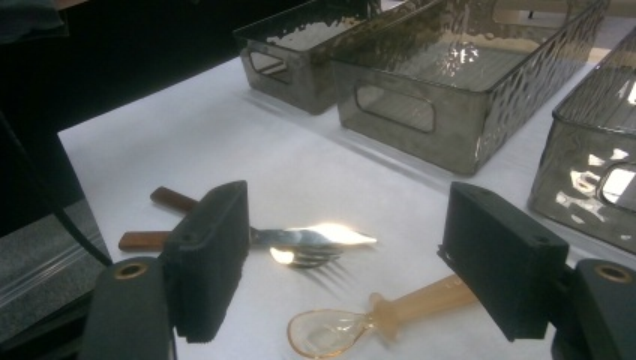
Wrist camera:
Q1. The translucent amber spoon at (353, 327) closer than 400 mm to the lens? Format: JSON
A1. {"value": true}

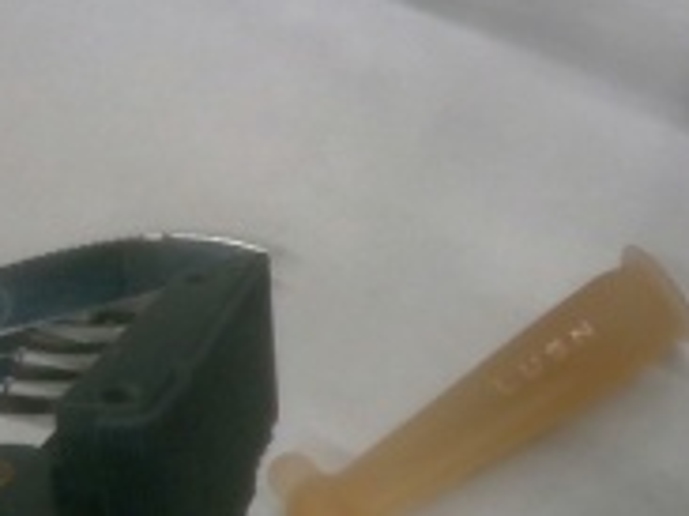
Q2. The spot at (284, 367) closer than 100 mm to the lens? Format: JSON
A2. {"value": false}

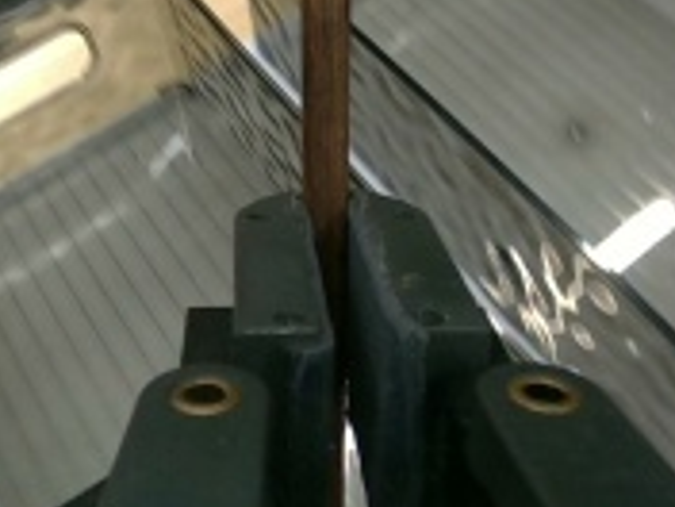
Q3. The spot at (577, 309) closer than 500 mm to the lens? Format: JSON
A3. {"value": true}

